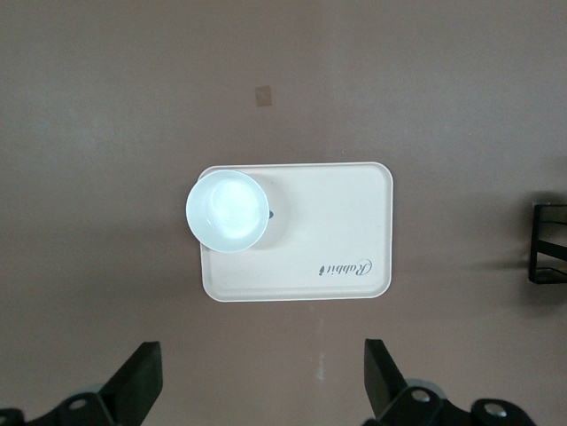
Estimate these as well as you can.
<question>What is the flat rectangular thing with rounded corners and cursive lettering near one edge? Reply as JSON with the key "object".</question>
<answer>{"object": "tray"}</answer>
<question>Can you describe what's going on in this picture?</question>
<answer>The view looks down on a plain brownish-grey surface with a few pale and tan marks. A white bowl rests on the upper left corner of an off-white tray, sticking out a little past its edge. Black gripper fingers reach in from the bottom, and part of a black frame-like object shows at the right.</answer>
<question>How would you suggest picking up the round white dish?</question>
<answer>Grip it gently by the rim, keeping it level.</answer>
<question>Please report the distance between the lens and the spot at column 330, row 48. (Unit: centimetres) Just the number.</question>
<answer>51.3</answer>
